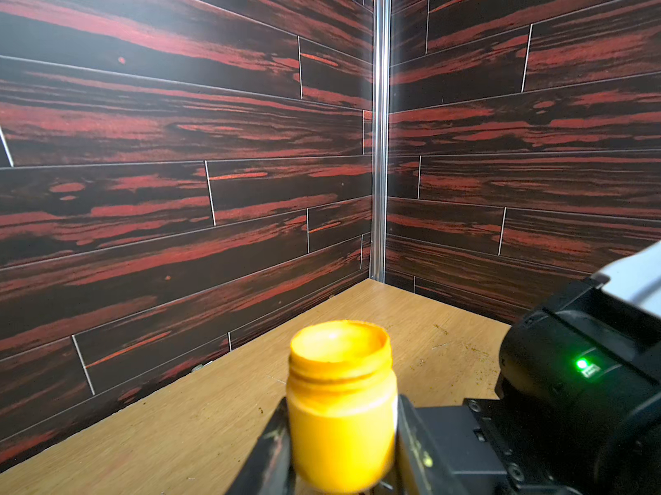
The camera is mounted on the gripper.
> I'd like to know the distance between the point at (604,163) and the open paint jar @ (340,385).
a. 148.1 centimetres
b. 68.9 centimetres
b. 68.9 centimetres
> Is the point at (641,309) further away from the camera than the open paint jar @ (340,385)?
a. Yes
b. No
a. Yes
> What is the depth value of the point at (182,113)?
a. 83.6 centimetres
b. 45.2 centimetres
b. 45.2 centimetres
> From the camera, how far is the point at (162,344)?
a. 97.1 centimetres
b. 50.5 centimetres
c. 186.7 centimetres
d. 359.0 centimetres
b. 50.5 centimetres
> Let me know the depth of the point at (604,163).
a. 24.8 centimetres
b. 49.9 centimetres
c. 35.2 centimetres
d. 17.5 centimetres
b. 49.9 centimetres
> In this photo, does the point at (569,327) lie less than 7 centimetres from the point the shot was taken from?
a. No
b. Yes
a. No
